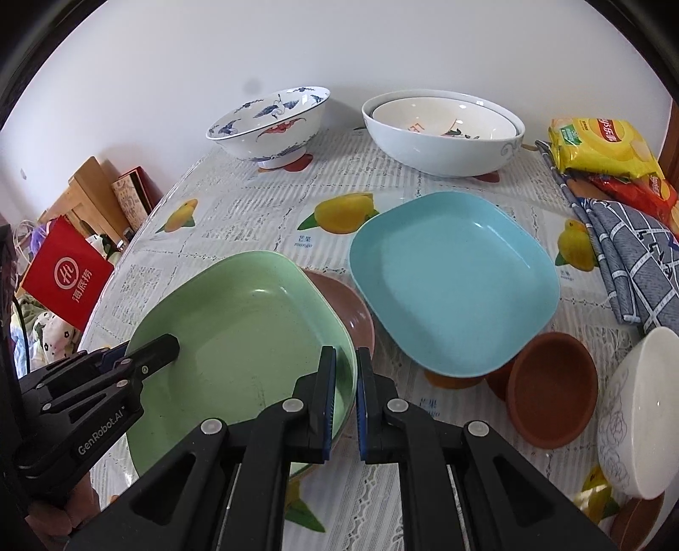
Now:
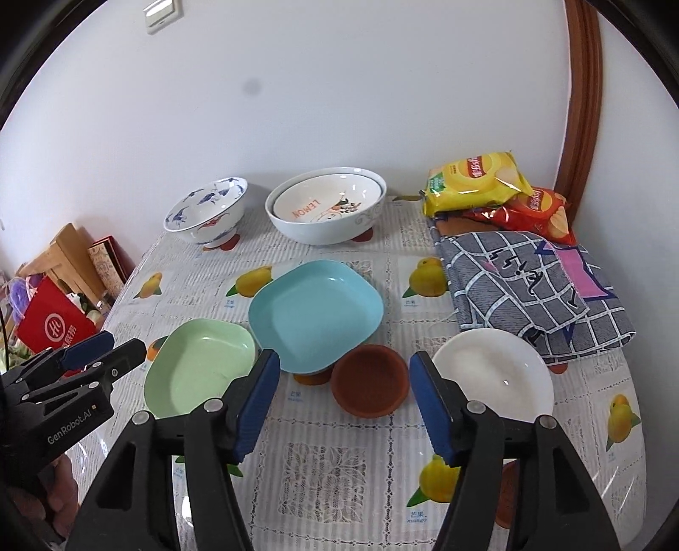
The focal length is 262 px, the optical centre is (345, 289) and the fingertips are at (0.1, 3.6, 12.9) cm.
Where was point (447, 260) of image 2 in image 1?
[601, 229]
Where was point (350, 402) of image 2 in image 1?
[529, 423]
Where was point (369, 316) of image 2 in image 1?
[544, 288]
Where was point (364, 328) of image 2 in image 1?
[541, 304]
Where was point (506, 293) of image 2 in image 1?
[673, 287]
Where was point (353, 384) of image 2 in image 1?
[535, 393]
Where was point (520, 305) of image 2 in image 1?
out of view
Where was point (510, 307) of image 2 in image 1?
[678, 306]
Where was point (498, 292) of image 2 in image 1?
[666, 283]
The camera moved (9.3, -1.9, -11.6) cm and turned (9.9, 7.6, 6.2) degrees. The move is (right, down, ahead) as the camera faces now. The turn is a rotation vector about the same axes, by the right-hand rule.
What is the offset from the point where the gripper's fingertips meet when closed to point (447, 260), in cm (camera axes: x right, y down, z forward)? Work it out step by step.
Same point in image 1: (601, 229)
Lens distortion: too large to triangulate
Depth by eye ~ 31.4 cm
Right of the camera ~ 13.0 cm
Down from the camera ~ -3.6 cm
Offset = (right, down, depth) - fingertips = (13.0, -3.6, 31.4) - (0.1, 3.6, 12.9) = (12.9, -7.2, 18.5) cm
Would the fingertips close on that exact spot? no
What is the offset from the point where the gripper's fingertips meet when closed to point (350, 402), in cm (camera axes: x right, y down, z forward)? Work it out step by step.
Same point in image 1: (529, 423)
Lens distortion: too large to triangulate
Depth by eye ~ 22.0 cm
Right of the camera ~ 0.5 cm
Down from the camera ~ 10.3 cm
Offset = (right, down, depth) - fingertips = (0.5, 10.3, 22.0) - (0.1, 3.6, 12.9) = (0.4, 6.7, 9.1) cm
Would the fingertips close on that exact spot? no
